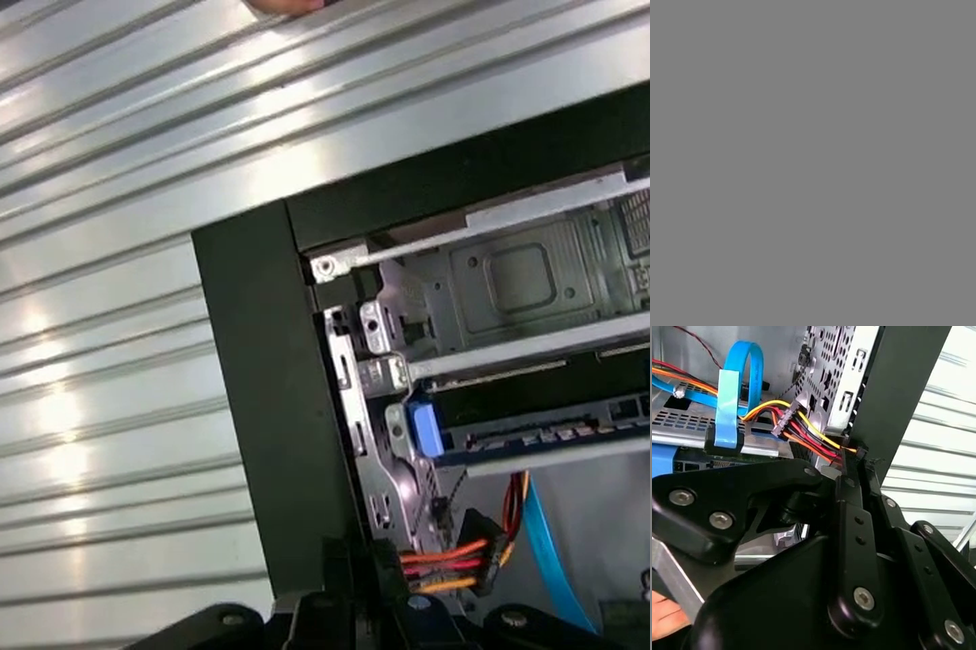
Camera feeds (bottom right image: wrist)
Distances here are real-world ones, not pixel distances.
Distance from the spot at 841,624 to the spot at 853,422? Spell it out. Twelve centimetres
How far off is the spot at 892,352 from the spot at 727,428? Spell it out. Nine centimetres
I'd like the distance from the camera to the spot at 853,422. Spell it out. Fifteen centimetres
